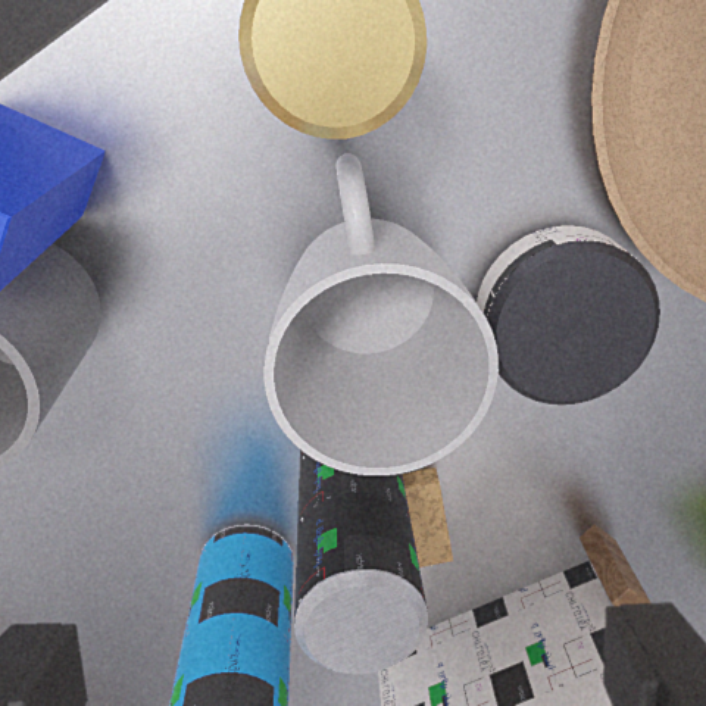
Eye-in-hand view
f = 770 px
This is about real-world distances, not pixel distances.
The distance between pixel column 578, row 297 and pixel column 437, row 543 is 0.166 meters.
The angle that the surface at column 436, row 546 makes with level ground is 0°.
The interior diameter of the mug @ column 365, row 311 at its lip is 0.083 meters.
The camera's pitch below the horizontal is 66°.
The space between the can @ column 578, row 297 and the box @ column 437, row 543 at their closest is 0.070 meters.
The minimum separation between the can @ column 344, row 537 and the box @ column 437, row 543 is 0.004 meters.
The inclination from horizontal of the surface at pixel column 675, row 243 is 32°.
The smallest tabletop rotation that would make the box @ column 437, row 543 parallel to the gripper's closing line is 82°.
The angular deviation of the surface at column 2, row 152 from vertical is 0°.
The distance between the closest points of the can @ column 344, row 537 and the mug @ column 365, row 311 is 0.022 meters.
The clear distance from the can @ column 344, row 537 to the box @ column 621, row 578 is 0.125 meters.
